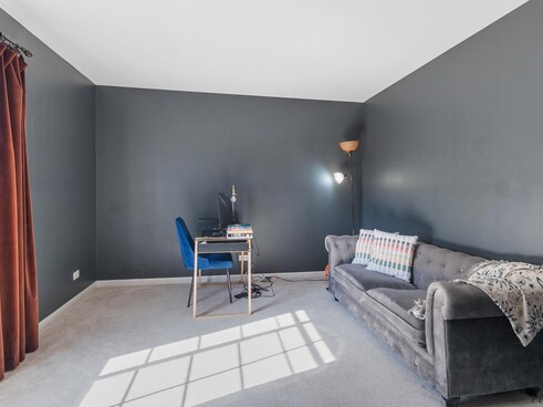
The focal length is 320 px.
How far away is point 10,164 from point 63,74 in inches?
63.0

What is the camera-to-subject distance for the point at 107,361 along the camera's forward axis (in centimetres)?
246

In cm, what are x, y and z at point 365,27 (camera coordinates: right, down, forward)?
(78, -147, 262)

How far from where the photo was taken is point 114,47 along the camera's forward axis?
122 inches

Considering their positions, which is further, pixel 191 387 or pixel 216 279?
pixel 216 279

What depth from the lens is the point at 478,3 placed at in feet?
7.31

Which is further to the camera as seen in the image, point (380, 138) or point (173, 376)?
point (380, 138)

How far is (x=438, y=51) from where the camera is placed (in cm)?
303

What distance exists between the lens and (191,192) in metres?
4.48

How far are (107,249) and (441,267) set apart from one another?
395 centimetres

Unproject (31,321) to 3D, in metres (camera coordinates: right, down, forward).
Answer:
(-1.85, 0.91, 2.62)

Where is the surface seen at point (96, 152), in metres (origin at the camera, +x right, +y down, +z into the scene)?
(-2.27, -0.68, 4.31)

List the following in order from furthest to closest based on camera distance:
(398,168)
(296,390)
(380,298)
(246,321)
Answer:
(398,168) > (246,321) > (380,298) > (296,390)

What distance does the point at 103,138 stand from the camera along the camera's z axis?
431 centimetres

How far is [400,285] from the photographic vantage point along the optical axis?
286cm

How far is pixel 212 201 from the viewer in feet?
14.8

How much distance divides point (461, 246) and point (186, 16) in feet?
9.92

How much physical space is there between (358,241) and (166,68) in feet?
9.52

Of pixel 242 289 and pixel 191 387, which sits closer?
pixel 191 387

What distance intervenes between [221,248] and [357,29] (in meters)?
2.38

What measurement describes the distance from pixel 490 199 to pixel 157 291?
3719mm

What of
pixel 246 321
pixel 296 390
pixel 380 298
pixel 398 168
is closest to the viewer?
pixel 296 390

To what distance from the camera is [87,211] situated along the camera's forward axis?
409 centimetres
